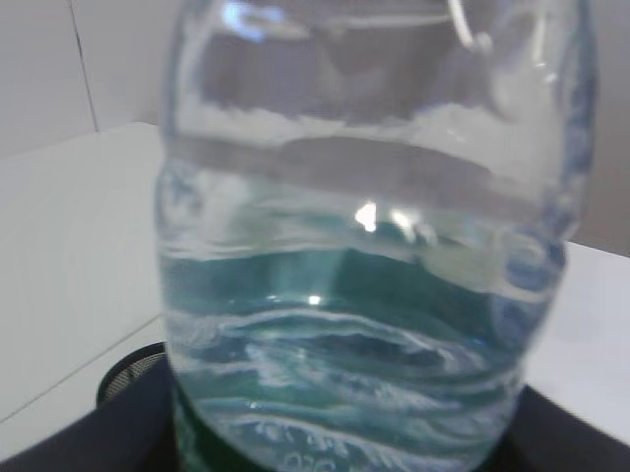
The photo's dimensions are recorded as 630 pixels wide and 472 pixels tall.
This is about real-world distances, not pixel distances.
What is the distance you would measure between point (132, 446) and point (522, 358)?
496 millimetres

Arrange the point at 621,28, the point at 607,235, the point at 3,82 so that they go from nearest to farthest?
1. the point at 621,28
2. the point at 607,235
3. the point at 3,82

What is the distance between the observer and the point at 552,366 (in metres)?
0.49

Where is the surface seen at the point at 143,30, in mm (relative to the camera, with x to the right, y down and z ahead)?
(-376, -413, 1066)

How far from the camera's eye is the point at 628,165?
0.71m

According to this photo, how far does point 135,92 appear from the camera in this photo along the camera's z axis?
1.11m

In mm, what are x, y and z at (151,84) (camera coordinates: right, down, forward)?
(-384, -318, 1138)

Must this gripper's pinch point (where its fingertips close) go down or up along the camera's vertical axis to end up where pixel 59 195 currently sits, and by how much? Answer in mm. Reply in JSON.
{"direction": "up", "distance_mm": 72}

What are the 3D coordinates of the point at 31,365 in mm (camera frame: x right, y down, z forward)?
(-275, 141, 473)

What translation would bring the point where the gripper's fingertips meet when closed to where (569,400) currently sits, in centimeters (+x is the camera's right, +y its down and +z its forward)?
(23.1, 13.4, 32.8)

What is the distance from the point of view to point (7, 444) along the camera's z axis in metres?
0.40

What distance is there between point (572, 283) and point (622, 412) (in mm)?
205

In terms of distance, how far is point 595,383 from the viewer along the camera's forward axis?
0.47 meters

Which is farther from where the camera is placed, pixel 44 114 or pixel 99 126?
pixel 99 126

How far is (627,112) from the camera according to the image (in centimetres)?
66.9

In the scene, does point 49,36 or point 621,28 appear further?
point 49,36

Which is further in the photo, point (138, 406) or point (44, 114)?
point (44, 114)

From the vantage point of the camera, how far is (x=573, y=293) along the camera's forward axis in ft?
1.95

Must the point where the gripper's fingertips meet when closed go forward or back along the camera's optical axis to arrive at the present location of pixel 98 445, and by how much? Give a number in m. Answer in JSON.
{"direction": "back", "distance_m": 0.055}

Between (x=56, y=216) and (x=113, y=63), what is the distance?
45.3 centimetres

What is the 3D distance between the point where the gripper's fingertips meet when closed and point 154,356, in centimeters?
27.9

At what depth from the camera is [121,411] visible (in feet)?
0.25

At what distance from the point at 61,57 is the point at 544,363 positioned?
0.96m

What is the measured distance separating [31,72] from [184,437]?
1.01m

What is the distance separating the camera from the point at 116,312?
54.5 centimetres

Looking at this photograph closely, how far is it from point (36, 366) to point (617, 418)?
0.54 m

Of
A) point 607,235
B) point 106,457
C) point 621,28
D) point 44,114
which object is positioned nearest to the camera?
point 106,457
